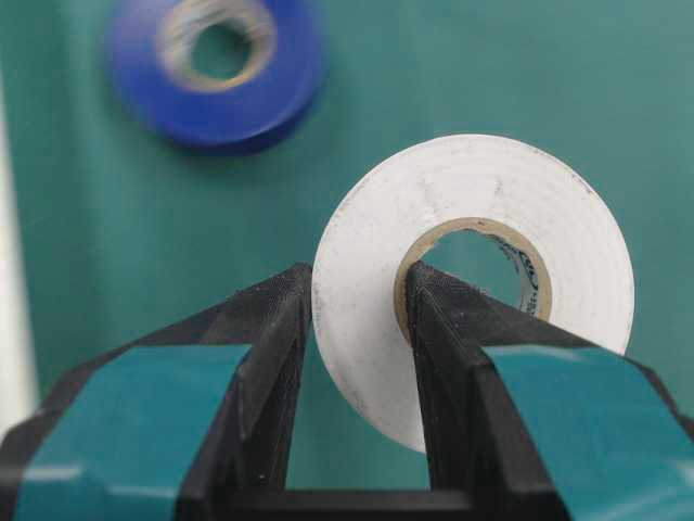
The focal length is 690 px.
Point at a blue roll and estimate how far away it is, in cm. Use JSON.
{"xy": [242, 113], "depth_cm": 23.6}
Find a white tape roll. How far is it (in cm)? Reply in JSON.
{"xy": [497, 187], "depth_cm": 15.7}
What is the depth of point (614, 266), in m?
0.157
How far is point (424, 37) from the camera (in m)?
0.258
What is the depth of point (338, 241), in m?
0.157
